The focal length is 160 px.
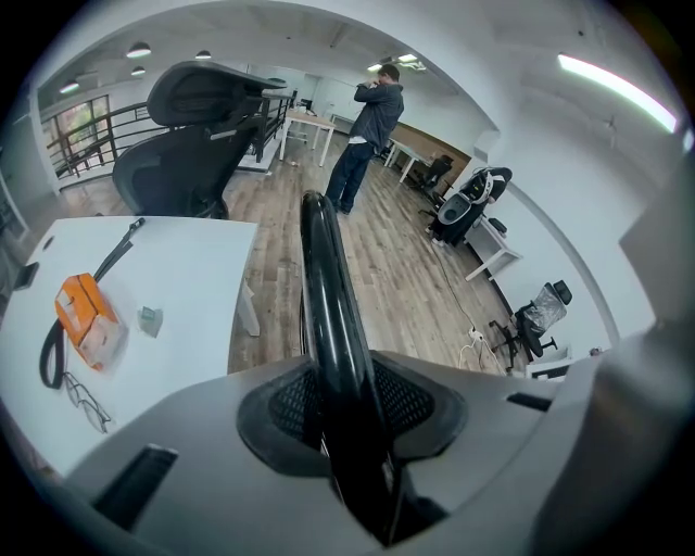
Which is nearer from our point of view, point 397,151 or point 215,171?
point 215,171

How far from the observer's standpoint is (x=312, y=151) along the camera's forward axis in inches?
119.02

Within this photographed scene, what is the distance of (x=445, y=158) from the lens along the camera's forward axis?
276.5 cm

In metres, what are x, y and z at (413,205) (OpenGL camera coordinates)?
(1.307, 1.310, -2.944)

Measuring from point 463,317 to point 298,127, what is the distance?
584.2 cm

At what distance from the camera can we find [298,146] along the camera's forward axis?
9.897 feet

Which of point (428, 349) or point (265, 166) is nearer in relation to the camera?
point (428, 349)

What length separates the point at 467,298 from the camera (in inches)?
71.26

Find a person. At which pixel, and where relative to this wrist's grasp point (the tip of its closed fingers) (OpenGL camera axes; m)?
(369, 128), offset (0.193, 1.294, -1.023)

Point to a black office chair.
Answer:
[196, 142]

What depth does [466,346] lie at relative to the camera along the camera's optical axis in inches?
52.59

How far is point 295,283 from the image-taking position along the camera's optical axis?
3.791 feet

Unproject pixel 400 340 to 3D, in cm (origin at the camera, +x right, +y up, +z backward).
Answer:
(41.1, -52.2, -116.6)

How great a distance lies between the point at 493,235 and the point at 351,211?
190.5cm

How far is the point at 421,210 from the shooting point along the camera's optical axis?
9.341ft

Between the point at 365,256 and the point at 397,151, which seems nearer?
the point at 365,256

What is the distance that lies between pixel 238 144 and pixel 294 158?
2.71 meters

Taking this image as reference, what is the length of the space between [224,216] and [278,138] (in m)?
3.37

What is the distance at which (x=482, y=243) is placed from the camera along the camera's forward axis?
2.54 meters
